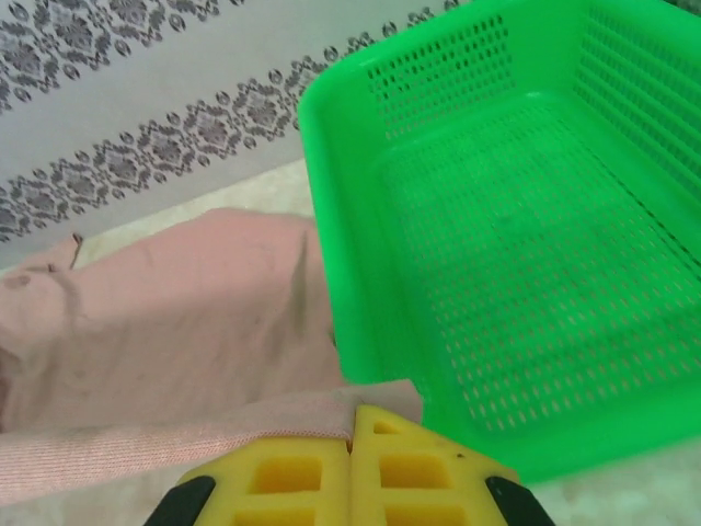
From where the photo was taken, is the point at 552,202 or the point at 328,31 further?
the point at 328,31

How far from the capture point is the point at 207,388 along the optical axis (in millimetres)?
351

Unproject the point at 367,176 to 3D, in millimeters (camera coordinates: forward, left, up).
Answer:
(415, -16, 87)

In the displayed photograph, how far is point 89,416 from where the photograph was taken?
377mm

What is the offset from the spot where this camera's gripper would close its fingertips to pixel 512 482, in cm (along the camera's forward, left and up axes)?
(-3.2, -2.3, 0.4)

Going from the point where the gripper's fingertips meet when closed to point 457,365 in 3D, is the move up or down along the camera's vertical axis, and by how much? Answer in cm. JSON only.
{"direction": "down", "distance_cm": 2.8}

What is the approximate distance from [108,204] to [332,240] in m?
0.40

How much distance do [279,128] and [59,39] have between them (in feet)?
0.69

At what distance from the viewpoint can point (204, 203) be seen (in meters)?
0.51

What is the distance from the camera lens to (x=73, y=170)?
0.49 m

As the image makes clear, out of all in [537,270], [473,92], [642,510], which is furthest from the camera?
[473,92]

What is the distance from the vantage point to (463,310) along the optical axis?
1.000ft

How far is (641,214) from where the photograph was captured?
11.85 inches

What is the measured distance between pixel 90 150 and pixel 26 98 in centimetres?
7.1

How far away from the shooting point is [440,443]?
7.3cm

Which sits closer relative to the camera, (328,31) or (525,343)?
(525,343)

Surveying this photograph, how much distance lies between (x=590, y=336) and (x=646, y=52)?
0.20m

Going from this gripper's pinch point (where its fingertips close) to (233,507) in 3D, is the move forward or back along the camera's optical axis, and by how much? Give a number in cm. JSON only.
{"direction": "back", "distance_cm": 3.6}

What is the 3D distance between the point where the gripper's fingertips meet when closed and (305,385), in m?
0.23

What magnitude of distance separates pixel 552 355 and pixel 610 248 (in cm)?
9.1

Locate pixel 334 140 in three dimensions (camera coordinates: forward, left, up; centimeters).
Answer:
(37.0, 1.4, 10.9)

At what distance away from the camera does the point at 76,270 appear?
1.645ft

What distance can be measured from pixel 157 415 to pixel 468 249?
285mm

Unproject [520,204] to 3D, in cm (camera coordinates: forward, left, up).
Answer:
(34.4, -13.6, 5.1)

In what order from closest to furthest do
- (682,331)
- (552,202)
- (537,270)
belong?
(682,331)
(537,270)
(552,202)

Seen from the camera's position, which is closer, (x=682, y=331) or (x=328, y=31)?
(x=682, y=331)

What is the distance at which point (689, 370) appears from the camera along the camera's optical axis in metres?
0.23
